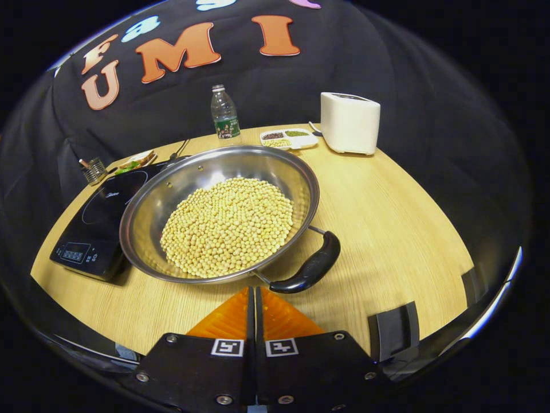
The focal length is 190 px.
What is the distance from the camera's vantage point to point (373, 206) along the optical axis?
0.270 m

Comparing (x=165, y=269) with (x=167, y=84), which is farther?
(x=167, y=84)

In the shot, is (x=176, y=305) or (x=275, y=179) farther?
(x=275, y=179)

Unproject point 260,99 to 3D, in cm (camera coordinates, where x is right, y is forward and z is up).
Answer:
(-4.2, 63.7, 49.9)

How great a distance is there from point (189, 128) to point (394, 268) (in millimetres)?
864

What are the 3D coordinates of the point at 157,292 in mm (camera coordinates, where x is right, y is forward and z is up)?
(-138, 165, -119)

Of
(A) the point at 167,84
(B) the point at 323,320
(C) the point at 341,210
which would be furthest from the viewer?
(A) the point at 167,84

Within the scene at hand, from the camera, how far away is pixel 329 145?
0.431m

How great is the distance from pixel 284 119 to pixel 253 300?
780 mm

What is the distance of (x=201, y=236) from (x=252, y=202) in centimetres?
8.9

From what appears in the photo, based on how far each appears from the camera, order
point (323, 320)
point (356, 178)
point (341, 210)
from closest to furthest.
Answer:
1. point (323, 320)
2. point (341, 210)
3. point (356, 178)

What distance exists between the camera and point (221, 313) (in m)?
0.094

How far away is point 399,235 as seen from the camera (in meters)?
0.218

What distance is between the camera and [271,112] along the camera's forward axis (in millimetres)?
683

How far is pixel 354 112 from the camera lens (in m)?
0.331

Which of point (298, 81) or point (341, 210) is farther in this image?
point (298, 81)

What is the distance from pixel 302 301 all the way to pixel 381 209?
0.661ft

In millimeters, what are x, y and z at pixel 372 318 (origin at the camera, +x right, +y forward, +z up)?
(100, 129, -120)

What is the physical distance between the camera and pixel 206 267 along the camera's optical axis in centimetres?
18.7

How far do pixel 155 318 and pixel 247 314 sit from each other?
13.9cm

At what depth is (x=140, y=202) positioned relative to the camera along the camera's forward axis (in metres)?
0.215

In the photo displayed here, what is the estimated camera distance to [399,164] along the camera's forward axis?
0.734 m

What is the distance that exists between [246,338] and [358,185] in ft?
1.057
